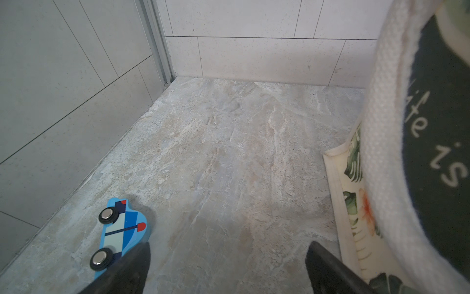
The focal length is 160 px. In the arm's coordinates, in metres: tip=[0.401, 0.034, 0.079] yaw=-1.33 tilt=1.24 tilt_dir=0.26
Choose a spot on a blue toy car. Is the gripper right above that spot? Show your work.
Blue toy car: at (126, 230)
Going straight down, the gripper lands at: (232, 273)
Error right in the image ≈ -0.101 m
Error up in the image ≈ 0.030 m
Image right, in the arm's axes = (cos(yaw), sin(yaw)) = (cos(-1.33), sin(-1.33)) = (0.238, -0.971)
Image up, in the arm's axes = (-sin(yaw), cos(yaw)) = (0.971, 0.238)
Move = error right × image right + error up × image up = -0.101 × (0.238, -0.971) + 0.030 × (0.971, 0.238) = (0.005, 0.105) m
Goal = tip + move = (0.401, 0.034) + (0.005, 0.105) = (0.406, 0.139) m
Distance to move = √(0.005² + 0.105²) = 0.105 m
Lined up (within 0.02 m)? 0.105 ≥ 0.02, so no
